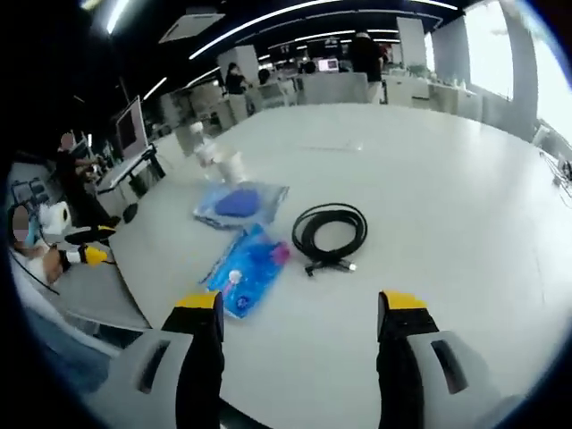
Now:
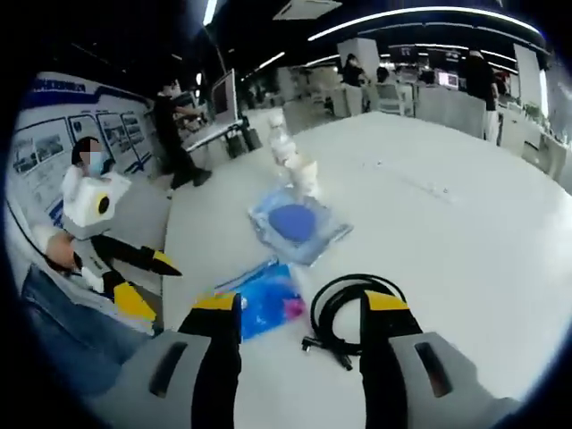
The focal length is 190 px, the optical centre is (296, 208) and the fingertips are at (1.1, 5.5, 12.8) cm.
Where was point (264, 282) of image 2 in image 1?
[245, 249]
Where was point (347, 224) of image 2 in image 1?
[283, 186]
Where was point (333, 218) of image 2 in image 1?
[271, 186]
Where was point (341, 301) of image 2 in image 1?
[313, 229]
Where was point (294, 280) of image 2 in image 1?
[269, 233]
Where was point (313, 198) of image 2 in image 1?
[246, 182]
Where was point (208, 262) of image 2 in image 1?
[177, 270]
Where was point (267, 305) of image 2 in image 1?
[258, 263]
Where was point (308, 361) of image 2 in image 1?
[316, 282]
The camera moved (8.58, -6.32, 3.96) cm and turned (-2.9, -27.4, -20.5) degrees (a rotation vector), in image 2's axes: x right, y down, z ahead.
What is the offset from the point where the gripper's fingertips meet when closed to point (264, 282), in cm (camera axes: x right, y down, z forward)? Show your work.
In image 1: (245, 249)
Lens distortion: small
With the camera's turn undone = (245, 249) rotated by (2.9, 27.4, 20.5) degrees = (327, 234)
Parallax in x = 327 - 264 = 63 px
Pixels from centre = 327 - 296 = 31 px
Depth = (focal length · move right - pixels from centre · move ahead) / parallax = (190 · 8.58 - 31 · 3.96) / 63 = (1630.2 - 122.76) / 63 = 1507.44 / 63 = 23.9 cm
Right of the camera ≈ -4.4 cm
Down from the camera ≈ 10.0 cm
From the fingertips = (right, down, depth) - fingertips = (-4.4, 10.0, 23.9) - (1.1, 5.5, 12.8) = (-5.5, 4.5, 11.1) cm
Would the fingertips close on that exact spot? no
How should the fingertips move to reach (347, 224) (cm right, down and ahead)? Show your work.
In image 1: (283, 186)
Lens distortion: small
With the camera's turn undone = (283, 186) rotated by (2.9, 27.4, 20.5) degrees = (389, 188)
Parallax in x = 389 - 347 = 42 px
Pixels from centre = 389 - 296 = 93 px
Depth = (focal length · move right - pixels from centre · move ahead) / parallax = (190 · 8.58 - 93 · 3.96) / 42 = (1630.2 - 368.28) / 42 = 1261.92 / 42 = 30.0 cm
Right of the camera ≈ 8.2 cm
Down from the camera ≈ 2.6 cm
From the fingertips = (right, down, depth) - fingertips = (8.2, 2.6, 30.0) - (1.1, 5.5, 12.8) = (7.1, -2.9, 17.2) cm
Would the fingertips close on that exact spot? no
